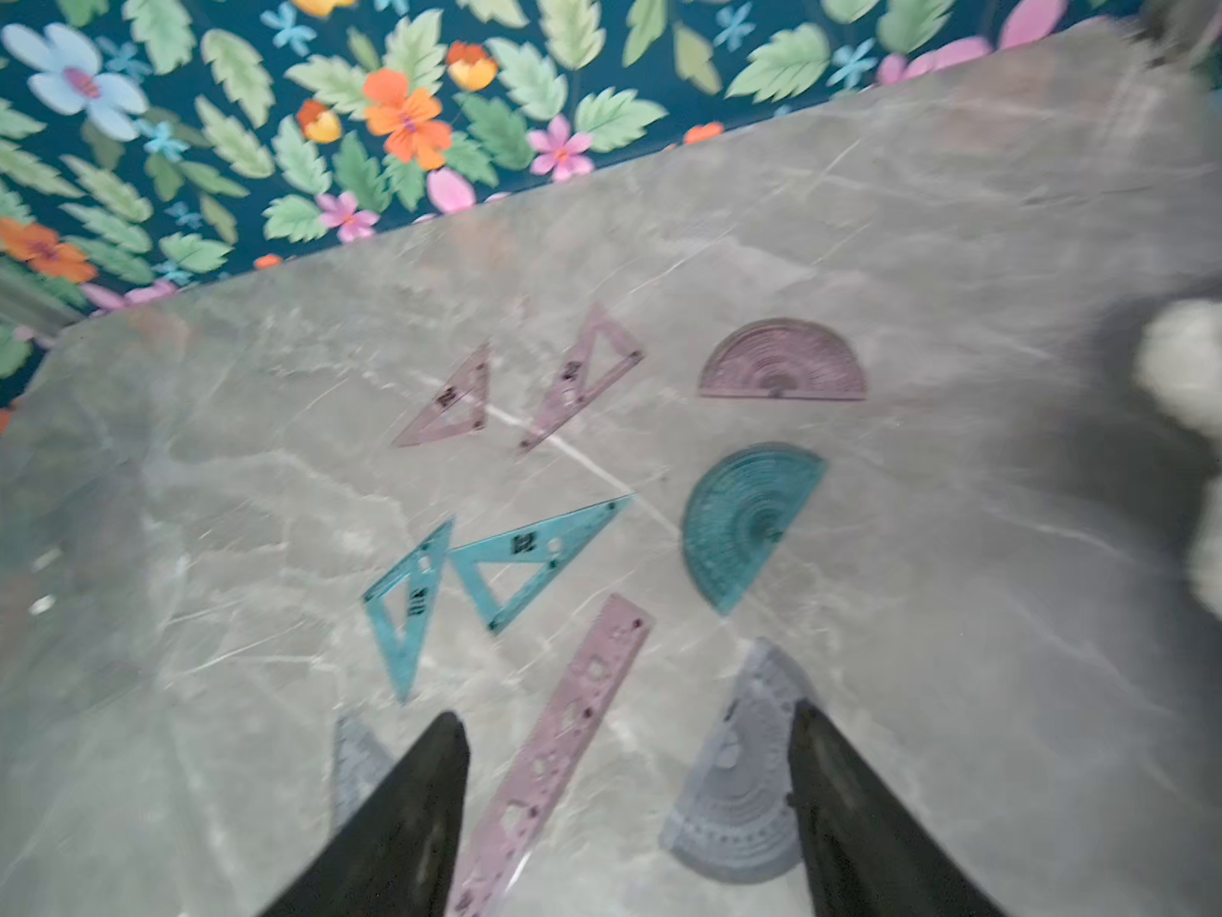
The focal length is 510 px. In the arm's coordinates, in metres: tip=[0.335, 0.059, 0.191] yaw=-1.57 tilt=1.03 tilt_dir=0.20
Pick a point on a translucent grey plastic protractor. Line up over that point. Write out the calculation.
Translucent grey plastic protractor: at (738, 801)
Going straight down, the gripper lands at: (733, 760)
Gap right in the picture ≈ 0.000 m
Gap up in the picture ≈ -0.015 m
Picture right, in the arm's axes = (cos(yaw), sin(yaw)) = (cos(-1.57), sin(-1.57)) = (0.001, -1.000)
Picture up, in the arm's axes = (-sin(yaw), cos(yaw)) = (1.000, 0.001)
Move = gap right * picture right + gap up * picture up = 0.000 * (0.001, -1.000) + (-0.015) * (1.000, 0.001) = (-0.015, 0.000) m
Target = tip + move = (0.335, 0.059) + (-0.015, 0.000) = (0.320, 0.059) m
Length of the move = sqrt((-0.015)^2 + 0.000^2) = 0.015 m
Lined up already (within 0.02 m)? 0.015 < 0.02, so yes
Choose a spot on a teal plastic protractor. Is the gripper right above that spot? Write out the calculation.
Teal plastic protractor: at (745, 516)
Going straight down, the gripper lands at: (733, 760)
Gap right in the picture ≈ 0.020 m
Gap up in the picture ≈ 0.112 m
Picture right, in the arm's axes = (cos(yaw), sin(yaw)) = (cos(-1.57), sin(-1.57)) = (0.001, -1.000)
Picture up, in the arm's axes = (-sin(yaw), cos(yaw)) = (1.000, 0.001)
Move = gap right * picture right + gap up * picture up = 0.020 * (0.001, -1.000) + 0.112 * (1.000, 0.001) = (0.112, -0.020) m
Target = tip + move = (0.335, 0.059) + (0.112, -0.020) = (0.447, 0.039) m
Length of the move = sqrt(0.112^2 + (-0.020)^2) = 0.114 m
Lined up (within 0.02 m)? 0.114 >= 0.02, so no
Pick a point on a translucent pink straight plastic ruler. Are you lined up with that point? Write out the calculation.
Translucent pink straight plastic ruler: at (554, 755)
Going straight down, the gripper lands at: (733, 760)
Gap right in the picture ≈ -0.091 m
Gap up in the picture ≈ 0.002 m
Picture right, in the arm's axes = (cos(yaw), sin(yaw)) = (cos(-1.57), sin(-1.57)) = (0.001, -1.000)
Picture up, in the arm's axes = (-sin(yaw), cos(yaw)) = (1.000, 0.001)
Move = gap right * picture right + gap up * picture up = -0.091 * (0.001, -1.000) + 0.002 * (1.000, 0.001) = (0.002, 0.091) m
Target = tip + move = (0.335, 0.059) + (0.002, 0.091) = (0.337, 0.150) m
Length of the move = sqrt(0.002^2 + 0.091^2) = 0.091 m
Lined up (within 0.02 m)? 0.091 >= 0.02, so no
